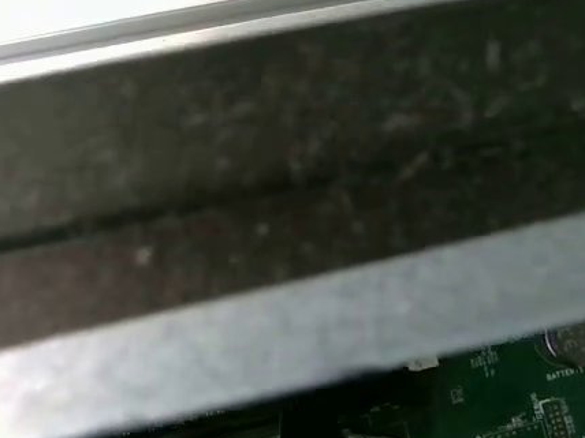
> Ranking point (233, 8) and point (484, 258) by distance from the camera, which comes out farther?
point (233, 8)
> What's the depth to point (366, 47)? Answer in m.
about 0.028 metres
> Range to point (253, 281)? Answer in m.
about 0.028 metres
